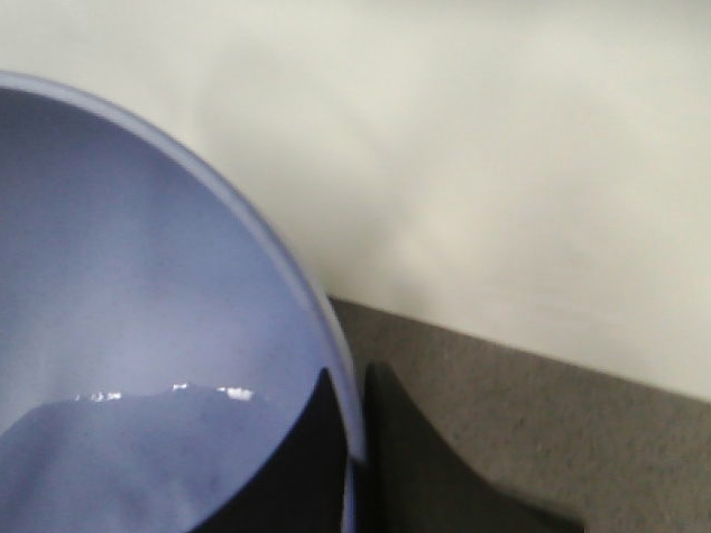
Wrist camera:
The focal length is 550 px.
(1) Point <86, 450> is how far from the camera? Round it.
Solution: 6 inches
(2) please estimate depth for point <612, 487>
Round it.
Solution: 13 inches
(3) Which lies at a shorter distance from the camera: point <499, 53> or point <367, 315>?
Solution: point <499, 53>
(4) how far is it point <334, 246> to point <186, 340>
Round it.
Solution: 10 inches
